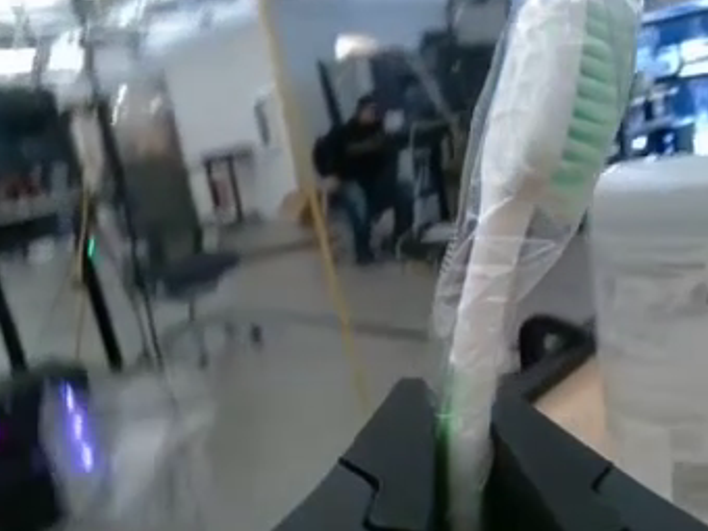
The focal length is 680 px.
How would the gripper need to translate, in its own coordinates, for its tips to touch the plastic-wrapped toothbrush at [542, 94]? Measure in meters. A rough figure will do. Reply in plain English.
0.01 m to the right, 0.05 m up and 0.00 m forward in the hand's frame.

